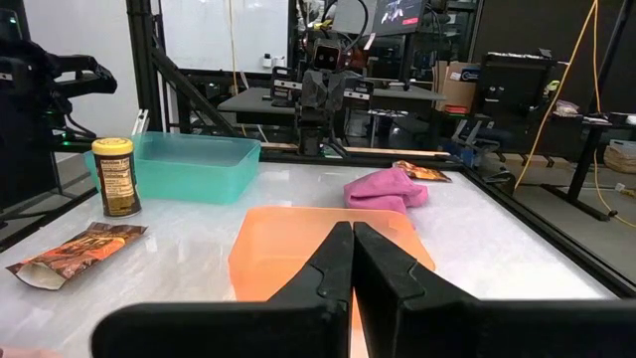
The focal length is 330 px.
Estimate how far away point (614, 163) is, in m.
3.29
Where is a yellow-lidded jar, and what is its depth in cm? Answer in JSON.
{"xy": [111, 148], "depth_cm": 40.9}
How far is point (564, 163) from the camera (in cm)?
356.1
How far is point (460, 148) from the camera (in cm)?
260.1
